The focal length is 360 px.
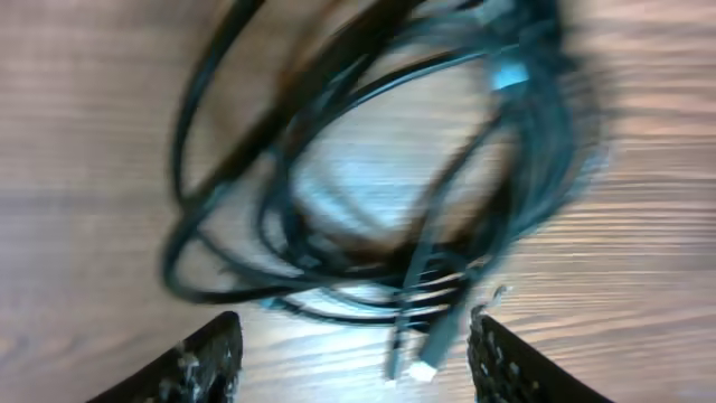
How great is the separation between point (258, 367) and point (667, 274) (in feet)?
0.802

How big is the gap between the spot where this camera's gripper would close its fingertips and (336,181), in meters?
0.077

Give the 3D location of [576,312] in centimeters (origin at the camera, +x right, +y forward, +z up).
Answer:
(12.9, 21.4, -6.6)

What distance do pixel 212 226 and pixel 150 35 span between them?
81mm

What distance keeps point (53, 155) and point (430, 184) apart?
0.156 m

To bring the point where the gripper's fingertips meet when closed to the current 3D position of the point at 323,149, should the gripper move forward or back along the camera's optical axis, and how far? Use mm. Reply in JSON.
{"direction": "forward", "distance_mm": 55}

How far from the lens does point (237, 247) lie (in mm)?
175

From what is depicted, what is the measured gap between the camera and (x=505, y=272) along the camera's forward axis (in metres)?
0.193

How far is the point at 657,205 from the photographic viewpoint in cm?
17.5

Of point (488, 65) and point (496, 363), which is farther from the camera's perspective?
point (488, 65)

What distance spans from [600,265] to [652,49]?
11.1 centimetres

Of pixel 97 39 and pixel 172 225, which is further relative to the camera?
pixel 172 225

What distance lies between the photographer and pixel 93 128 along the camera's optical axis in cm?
14.0

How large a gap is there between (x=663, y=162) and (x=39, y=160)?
0.267 metres

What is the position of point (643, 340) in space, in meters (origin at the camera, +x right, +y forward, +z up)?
(0.185, 0.233, -0.090)

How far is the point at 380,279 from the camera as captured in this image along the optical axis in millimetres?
184

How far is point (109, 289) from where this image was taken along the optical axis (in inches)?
7.26

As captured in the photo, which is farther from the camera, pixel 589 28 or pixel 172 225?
pixel 172 225

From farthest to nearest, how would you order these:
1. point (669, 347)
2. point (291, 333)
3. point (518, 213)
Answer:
1. point (669, 347)
2. point (291, 333)
3. point (518, 213)

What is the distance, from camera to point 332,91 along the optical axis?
136 mm

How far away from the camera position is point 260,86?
0.135 meters

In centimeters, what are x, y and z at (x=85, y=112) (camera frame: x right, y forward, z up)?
(-10.4, 13.7, 3.4)

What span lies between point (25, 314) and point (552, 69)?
277 millimetres

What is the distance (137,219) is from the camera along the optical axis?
163 mm

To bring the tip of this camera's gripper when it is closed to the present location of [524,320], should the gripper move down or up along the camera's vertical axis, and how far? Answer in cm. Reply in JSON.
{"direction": "down", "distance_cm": 3.7}

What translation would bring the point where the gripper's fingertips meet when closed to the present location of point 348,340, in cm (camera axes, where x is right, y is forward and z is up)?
(-0.5, 12.1, -4.9)

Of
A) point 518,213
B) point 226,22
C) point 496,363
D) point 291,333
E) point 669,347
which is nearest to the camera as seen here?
point 496,363
